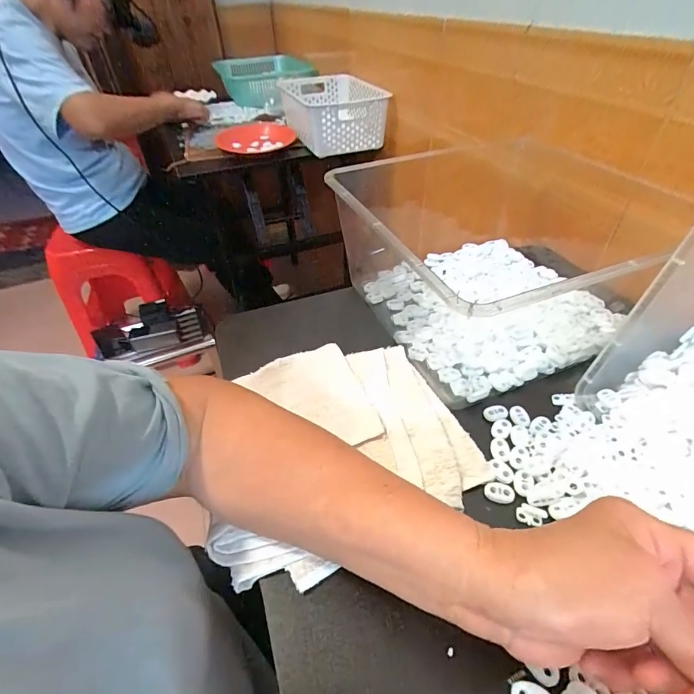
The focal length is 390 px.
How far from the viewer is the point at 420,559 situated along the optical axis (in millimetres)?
206

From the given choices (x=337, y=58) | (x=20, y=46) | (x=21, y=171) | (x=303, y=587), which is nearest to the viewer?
(x=303, y=587)

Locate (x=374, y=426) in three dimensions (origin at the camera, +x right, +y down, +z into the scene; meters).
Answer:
(0.025, 0.070, 0.350)

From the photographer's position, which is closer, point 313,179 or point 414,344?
point 414,344

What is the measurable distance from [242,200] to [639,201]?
0.899 metres

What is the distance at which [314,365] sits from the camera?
401 millimetres

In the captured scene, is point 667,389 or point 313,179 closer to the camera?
point 667,389

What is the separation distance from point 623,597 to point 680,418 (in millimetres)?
216

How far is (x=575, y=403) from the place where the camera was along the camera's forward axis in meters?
0.377

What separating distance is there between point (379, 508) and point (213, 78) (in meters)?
1.432

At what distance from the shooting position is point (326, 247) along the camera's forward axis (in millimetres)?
1207

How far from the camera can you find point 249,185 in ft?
3.304

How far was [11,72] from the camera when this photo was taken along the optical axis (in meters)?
0.782

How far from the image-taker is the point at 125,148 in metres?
1.066

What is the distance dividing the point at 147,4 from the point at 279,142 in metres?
0.362

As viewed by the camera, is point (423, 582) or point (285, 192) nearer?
point (423, 582)

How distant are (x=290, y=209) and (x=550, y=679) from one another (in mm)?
1077

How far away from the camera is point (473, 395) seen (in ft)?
1.247

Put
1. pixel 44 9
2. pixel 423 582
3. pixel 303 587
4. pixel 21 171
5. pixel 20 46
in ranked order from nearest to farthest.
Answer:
pixel 423 582 < pixel 303 587 < pixel 20 46 < pixel 44 9 < pixel 21 171

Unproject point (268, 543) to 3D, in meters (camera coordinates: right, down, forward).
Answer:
(-0.057, 0.142, 0.286)

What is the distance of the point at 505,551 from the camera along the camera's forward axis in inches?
7.61

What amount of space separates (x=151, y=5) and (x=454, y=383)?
3.292 feet

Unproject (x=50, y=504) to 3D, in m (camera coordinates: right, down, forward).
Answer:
(-0.150, 0.080, 0.200)
